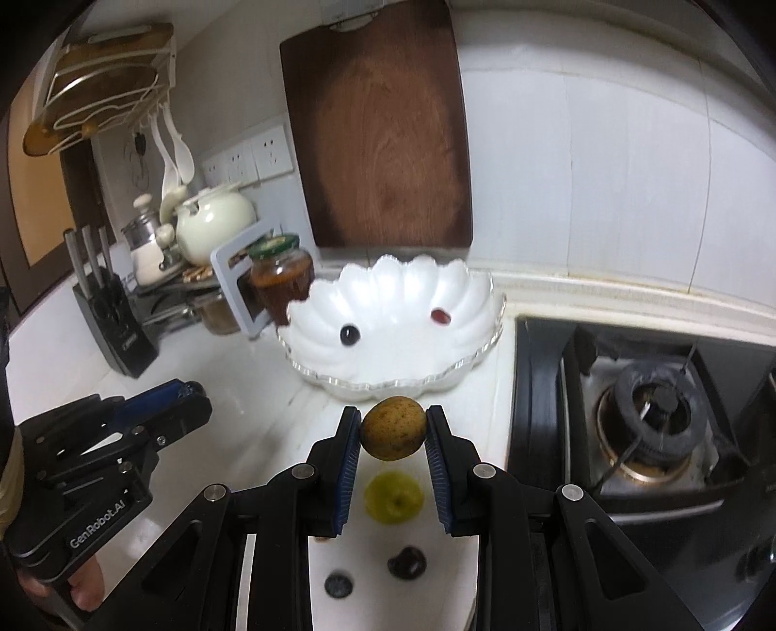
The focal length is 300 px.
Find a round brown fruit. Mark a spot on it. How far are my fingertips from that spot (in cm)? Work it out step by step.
Where the fingertips would meet: pixel (394, 416), depth: about 12.9 cm
Round brown fruit: pixel (394, 427), depth: about 10.6 cm
Forward = object depth - fingertip depth = 10.6 - 12.9 = -2.3 cm
Right of the fingertips: about 0.0 cm
Down from the fingertips: about -0.2 cm
Total distance = sqrt(forward^2 + right^2 + down^2) = sqrt((-2.3)^2 + 0.0^2 + (-0.2)^2) = 2.3 cm
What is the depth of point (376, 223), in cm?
43.7
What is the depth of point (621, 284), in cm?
37.6
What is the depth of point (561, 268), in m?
0.41
